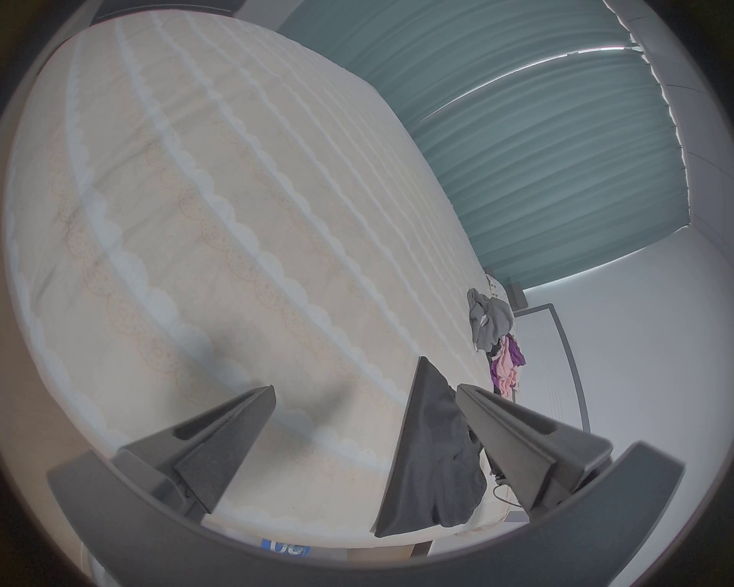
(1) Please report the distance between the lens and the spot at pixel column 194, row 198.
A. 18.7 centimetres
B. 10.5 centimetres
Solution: B. 10.5 centimetres
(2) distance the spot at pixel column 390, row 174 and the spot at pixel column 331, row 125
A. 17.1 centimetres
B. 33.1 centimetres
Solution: A. 17.1 centimetres
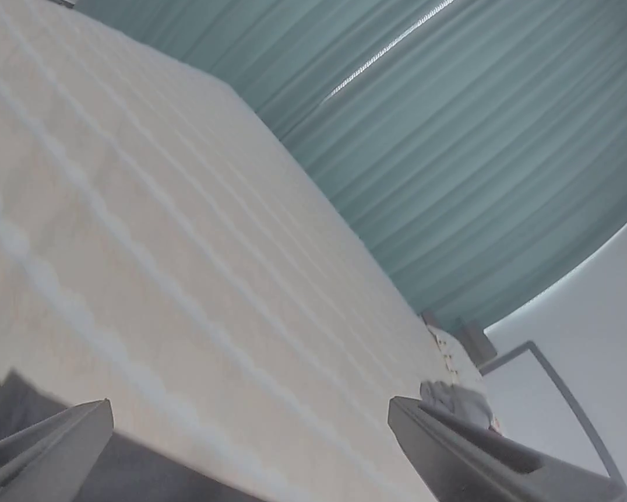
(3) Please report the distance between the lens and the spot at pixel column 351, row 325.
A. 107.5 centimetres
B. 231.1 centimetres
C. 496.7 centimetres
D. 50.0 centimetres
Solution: D. 50.0 centimetres
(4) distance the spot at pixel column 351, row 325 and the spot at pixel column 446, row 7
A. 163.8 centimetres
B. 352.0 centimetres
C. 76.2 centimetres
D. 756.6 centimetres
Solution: A. 163.8 centimetres
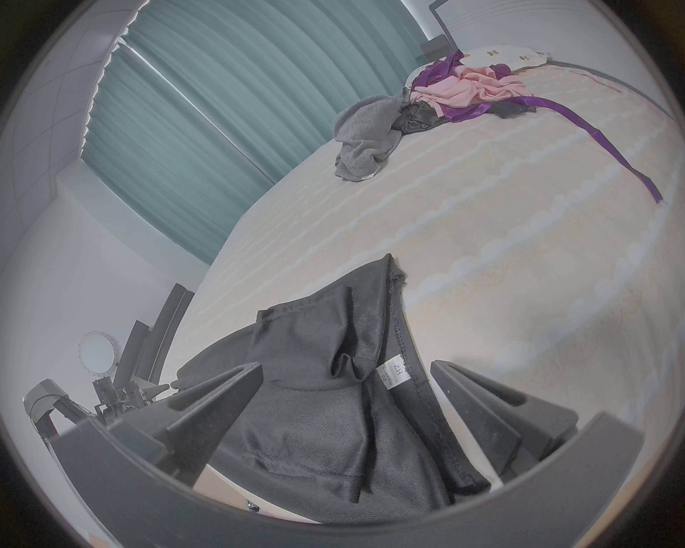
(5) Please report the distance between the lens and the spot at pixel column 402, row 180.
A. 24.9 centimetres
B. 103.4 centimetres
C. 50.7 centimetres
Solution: A. 24.9 centimetres
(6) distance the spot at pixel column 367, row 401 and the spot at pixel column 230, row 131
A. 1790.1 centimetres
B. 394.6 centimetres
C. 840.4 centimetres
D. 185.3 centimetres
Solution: D. 185.3 centimetres
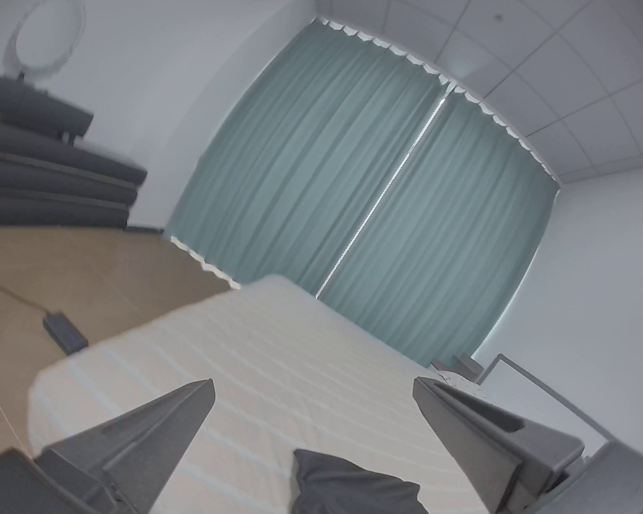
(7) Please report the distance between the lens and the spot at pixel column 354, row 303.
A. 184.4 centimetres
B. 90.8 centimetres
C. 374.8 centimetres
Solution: A. 184.4 centimetres
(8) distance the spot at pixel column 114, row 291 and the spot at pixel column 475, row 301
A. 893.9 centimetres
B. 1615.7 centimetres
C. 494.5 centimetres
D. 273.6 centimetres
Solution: D. 273.6 centimetres
